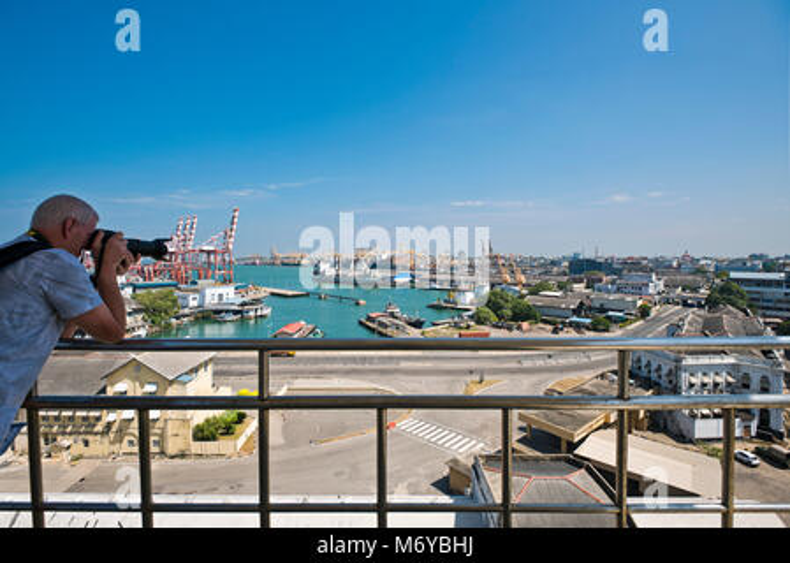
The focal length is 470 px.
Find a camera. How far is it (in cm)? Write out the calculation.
Location: (139, 245)
Endpoints: (92, 236), (168, 252)
Size in the image = sqrt((168 - 92)^2 + (252 - 236)^2) = 78 px
Real size ≈ 26.2 cm
Distance = focal length * real size / size in the image = 470 * 26.2 / 78 = 157.9 cm
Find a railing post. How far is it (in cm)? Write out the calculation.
Location: (623, 438)
Endpoints: (621, 526), (623, 350)
Size in the image = sqrt((623 - 621)^2 + (526 - 350)^2) = 176 px
Real size ≈ 56.6 cm
Distance = focal length * real size / size in the image = 470 * 56.6 / 176 = 151.1 cm
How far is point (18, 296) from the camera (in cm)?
134.6
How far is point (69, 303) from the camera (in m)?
1.356
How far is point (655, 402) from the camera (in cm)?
152.3
